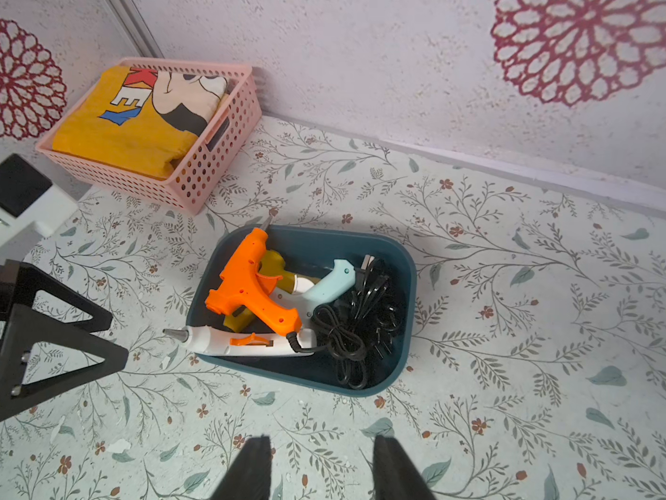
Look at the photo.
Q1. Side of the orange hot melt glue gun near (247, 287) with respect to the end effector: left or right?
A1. Left, as far as I can tell.

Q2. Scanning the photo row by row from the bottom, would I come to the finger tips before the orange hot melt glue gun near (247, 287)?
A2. Yes.

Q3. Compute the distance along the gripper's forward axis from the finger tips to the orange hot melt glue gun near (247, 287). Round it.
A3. Close to 9 inches.

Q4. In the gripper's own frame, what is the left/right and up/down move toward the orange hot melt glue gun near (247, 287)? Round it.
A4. Move the gripper 3 inches left and 3 inches down.

